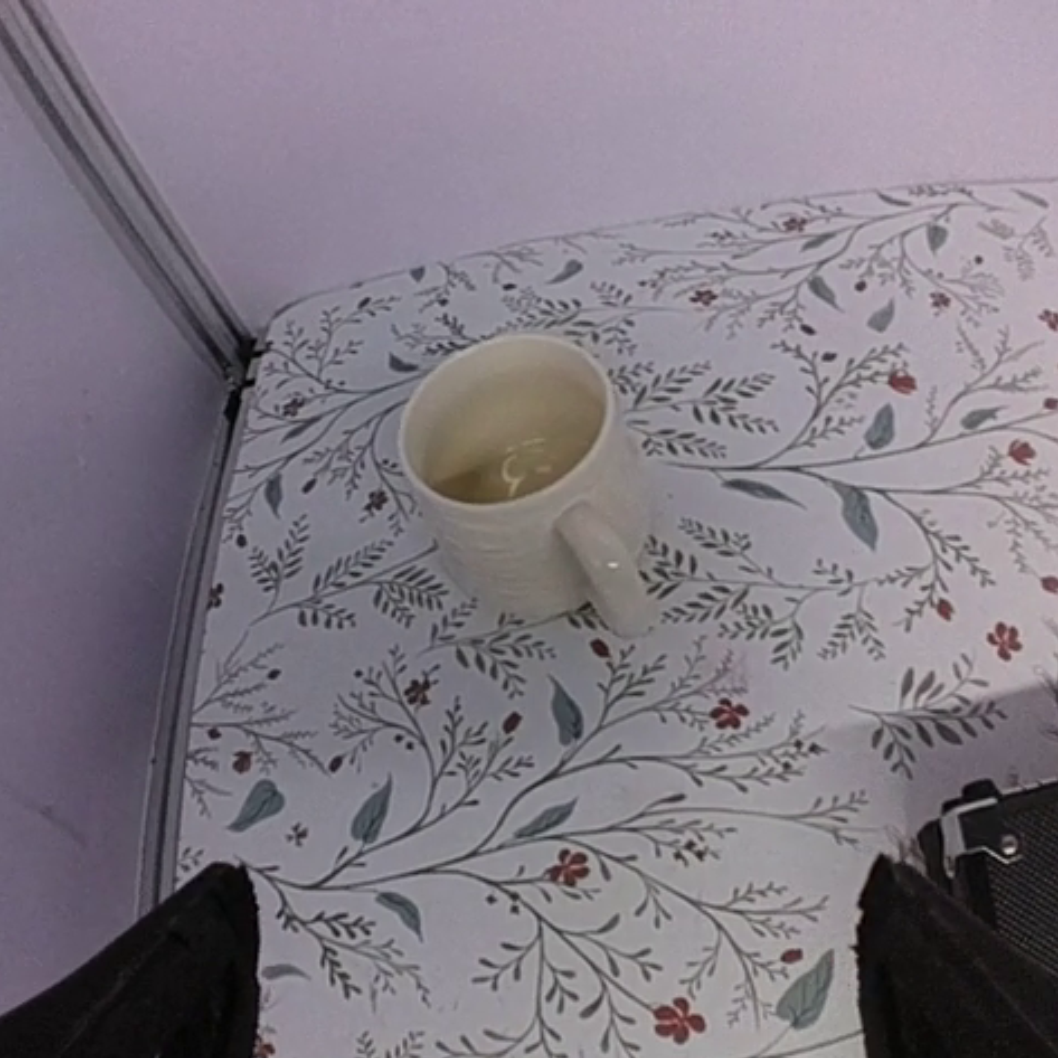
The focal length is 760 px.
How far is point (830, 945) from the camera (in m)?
0.25
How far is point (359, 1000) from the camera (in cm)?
26.7
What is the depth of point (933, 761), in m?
0.27
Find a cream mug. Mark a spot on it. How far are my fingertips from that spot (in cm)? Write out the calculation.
Where the fingertips would meet: pixel (556, 913), depth ~ 9.4 cm
Cream mug: pixel (520, 452), depth ~ 36.2 cm
Forward = object depth - fingertip depth = 36.2 - 9.4 = 26.8 cm
Right of the fingertips ~ -1.7 cm
Down from the fingertips ~ -8.7 cm
Straight-line distance = sqrt(forward**2 + right**2 + down**2) = sqrt(26.8**2 + (-1.7)**2 + (-8.7)**2) = 28.2 cm
